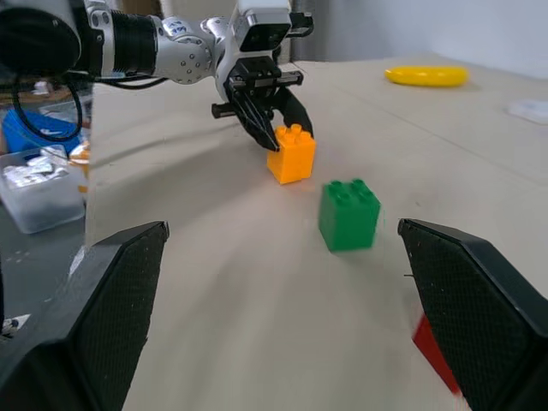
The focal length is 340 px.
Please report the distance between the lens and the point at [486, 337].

roughly 6.5 cm

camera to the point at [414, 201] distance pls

roughly 28.8 cm

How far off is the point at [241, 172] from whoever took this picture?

roughly 33.1 cm

